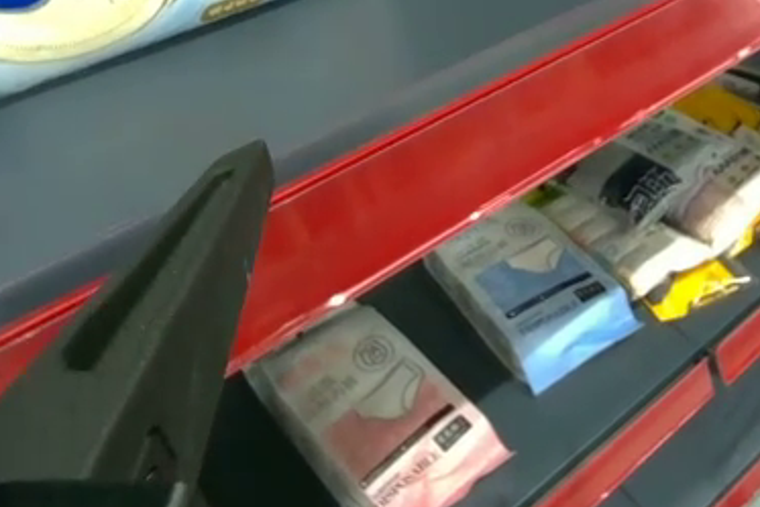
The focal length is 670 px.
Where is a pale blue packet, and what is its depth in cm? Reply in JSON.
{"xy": [545, 302], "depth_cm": 59.8}
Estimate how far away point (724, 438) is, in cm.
91.0
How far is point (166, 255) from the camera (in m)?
0.099
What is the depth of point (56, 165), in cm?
19.6
